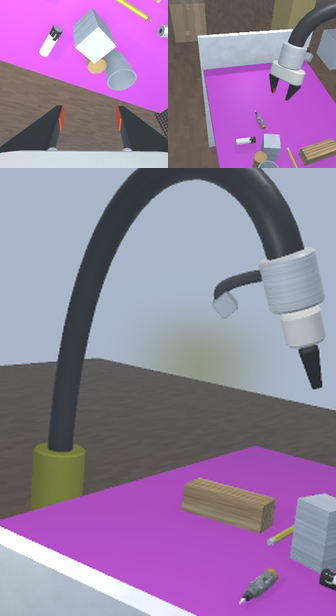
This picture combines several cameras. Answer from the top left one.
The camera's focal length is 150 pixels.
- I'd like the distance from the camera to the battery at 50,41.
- 0.318 m
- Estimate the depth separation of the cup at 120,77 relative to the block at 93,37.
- 0.119 m
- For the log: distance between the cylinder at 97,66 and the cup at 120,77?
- 0.081 m
